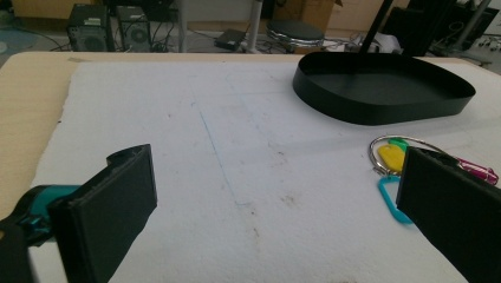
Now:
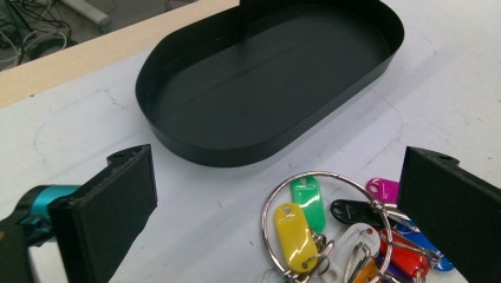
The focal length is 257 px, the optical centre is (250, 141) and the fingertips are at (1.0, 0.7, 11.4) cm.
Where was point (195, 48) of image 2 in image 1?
[322, 68]
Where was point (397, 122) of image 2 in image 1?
[468, 138]
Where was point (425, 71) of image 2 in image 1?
[492, 123]
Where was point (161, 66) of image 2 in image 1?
[304, 69]
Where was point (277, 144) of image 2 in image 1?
[378, 119]
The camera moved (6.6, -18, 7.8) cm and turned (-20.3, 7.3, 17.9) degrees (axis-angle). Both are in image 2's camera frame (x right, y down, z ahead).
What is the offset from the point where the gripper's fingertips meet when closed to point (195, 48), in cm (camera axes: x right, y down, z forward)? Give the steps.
Match in image 1: (322, 68)
Lens distortion: small
With the camera's turn undone = (322, 68) rotated by (20.3, -7.3, -17.9) degrees = (253, -60)
Parallax in y = -60 - 48 = -108 px
Pixels from centre = -60 - 141 = -201 px
Depth = (focal length * move down - pixels from centre * move ahead) / parallax = (257 * (-18) - (-201) * 7.8) / (-108) = (-4626 - (-1567.8)) / (-108) = -3058.2 / (-108) = 28.3 cm
Right of the camera = (x - centre x) * depth / focal length = (195 - 250) * 28.3 / 257 = -6.1 cm
Down from the camera = (y - centre y) * depth / focal length = (48 - 141) * 28.3 / 257 = -10.2 cm
From the fingertips = (right, down, depth) - fingertips = (-6.1, -10.2, 28.3) - (1.0, 0.7, 11.4) = (-7.1, -10.9, 16.9) cm
Would the fingertips close on that exact spot? no
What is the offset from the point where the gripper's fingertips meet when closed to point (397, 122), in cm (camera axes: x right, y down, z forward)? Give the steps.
Match in image 1: (468, 138)
Lens distortion: small
With the camera's turn undone = (468, 138) rotated by (20.3, -7.3, -17.9) degrees = (412, -17)
Parallax in y = -17 - 122 = -139 px
Pixels from centre = -17 - 141 = -158 px
Depth = (focal length * move down - pixels from centre * move ahead) / parallax = (257 * (-18) - (-158) * 7.8) / (-139) = (-4626 - (-1232.4)) / (-139) = -3393.6 / (-139) = 24.4 cm
Right of the camera = (x - centre x) * depth / focal length = (397 - 250) * 24.4 / 257 = 14.0 cm
Down from the camera = (y - centre y) * depth / focal length = (122 - 141) * 24.4 / 257 = -1.8 cm
From the fingertips = (right, down, depth) - fingertips = (14.0, -1.8, 24.4) - (1.0, 0.7, 11.4) = (13.0, -2.5, 13.0) cm
Would the fingertips close on that exact spot? no
